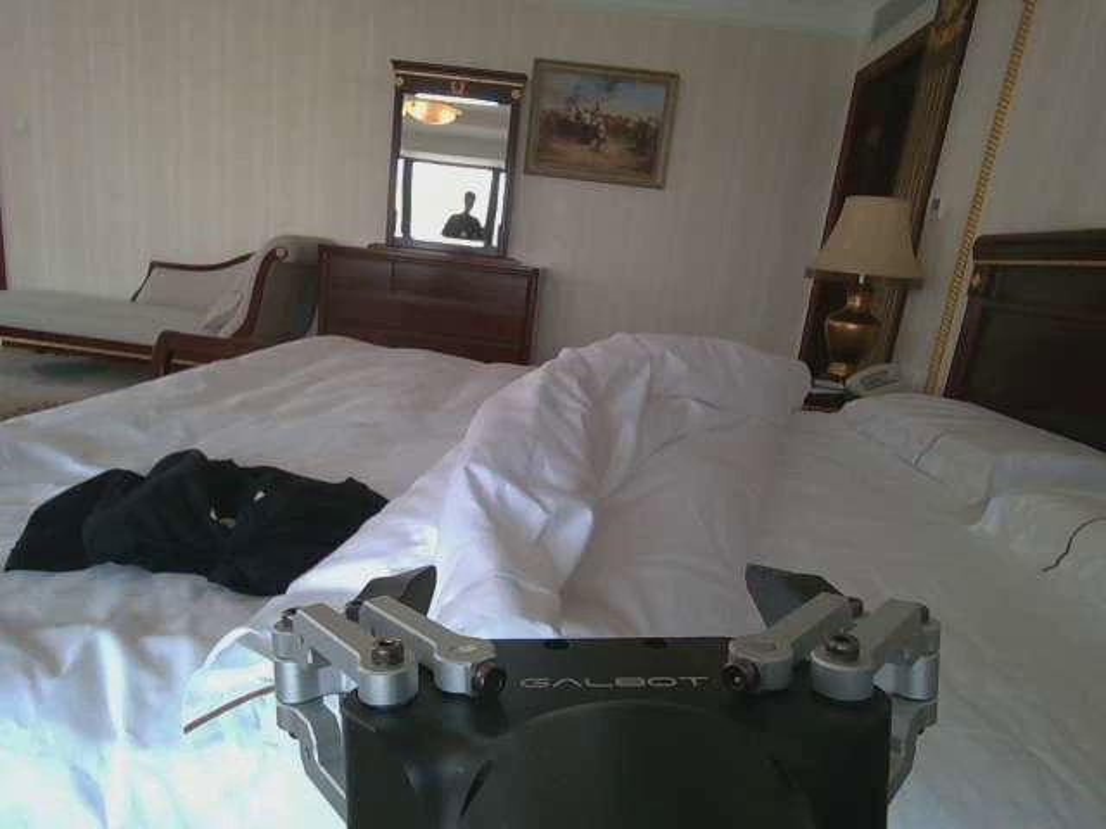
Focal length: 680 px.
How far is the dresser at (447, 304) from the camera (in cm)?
352.6
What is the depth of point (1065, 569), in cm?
103.9
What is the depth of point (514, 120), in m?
3.686
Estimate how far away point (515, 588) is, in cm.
41.5
